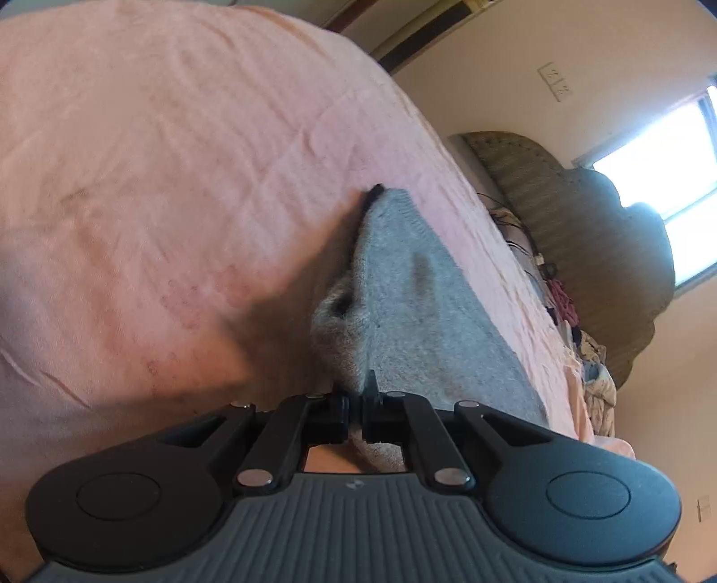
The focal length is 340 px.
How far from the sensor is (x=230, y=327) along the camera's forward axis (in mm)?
147

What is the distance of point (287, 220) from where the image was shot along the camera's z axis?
20.5 centimetres

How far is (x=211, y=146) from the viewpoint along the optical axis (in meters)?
0.178

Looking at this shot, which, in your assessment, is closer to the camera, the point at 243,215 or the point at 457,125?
the point at 243,215

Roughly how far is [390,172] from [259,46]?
21.2 cm

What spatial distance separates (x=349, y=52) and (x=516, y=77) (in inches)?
39.42

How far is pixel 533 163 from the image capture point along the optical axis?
1259mm

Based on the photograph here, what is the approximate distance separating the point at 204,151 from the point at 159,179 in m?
0.041

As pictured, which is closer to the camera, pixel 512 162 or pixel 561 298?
pixel 512 162

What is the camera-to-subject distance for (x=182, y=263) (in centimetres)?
13.9

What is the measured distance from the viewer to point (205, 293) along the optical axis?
0.469 feet

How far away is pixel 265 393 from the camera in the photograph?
0.146m

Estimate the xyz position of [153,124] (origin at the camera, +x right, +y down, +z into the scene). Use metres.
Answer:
(-0.115, -0.100, 0.149)

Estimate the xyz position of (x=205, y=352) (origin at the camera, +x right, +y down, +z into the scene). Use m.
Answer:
(-0.063, 0.023, 0.132)

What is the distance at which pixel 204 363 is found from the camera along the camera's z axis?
0.130 meters

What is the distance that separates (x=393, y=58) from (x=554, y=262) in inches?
48.14

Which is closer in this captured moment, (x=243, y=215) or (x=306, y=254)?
(x=243, y=215)

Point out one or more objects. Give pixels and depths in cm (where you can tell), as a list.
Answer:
- padded headboard [595,232]: 132.4 cm
- pink bed sheet [157,188]: 14.1 cm
- folded grey knit sweater [417,295]
